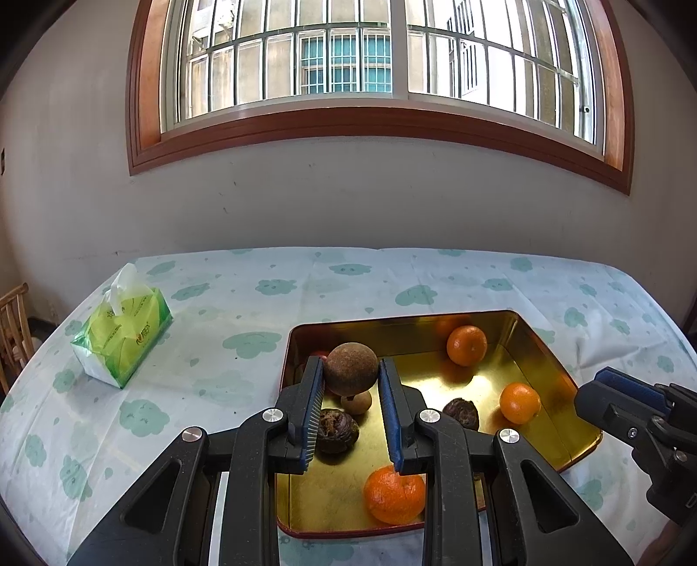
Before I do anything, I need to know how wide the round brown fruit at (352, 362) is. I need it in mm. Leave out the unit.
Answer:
23
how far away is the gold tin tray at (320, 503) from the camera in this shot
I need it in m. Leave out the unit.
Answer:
0.144
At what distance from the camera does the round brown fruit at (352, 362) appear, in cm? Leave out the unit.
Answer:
11.2
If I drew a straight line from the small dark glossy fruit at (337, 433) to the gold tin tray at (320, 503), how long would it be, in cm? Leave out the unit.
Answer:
5.6
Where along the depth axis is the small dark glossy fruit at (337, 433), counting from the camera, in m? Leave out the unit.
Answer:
0.174
